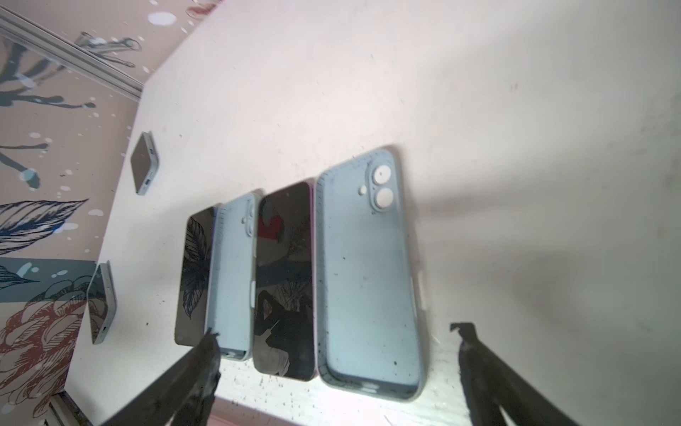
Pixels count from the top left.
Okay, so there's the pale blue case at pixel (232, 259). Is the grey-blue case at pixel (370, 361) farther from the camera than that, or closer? closer
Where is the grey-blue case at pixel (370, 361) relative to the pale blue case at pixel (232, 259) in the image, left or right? right
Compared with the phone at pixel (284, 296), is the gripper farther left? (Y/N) N
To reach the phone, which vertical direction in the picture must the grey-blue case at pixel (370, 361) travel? up
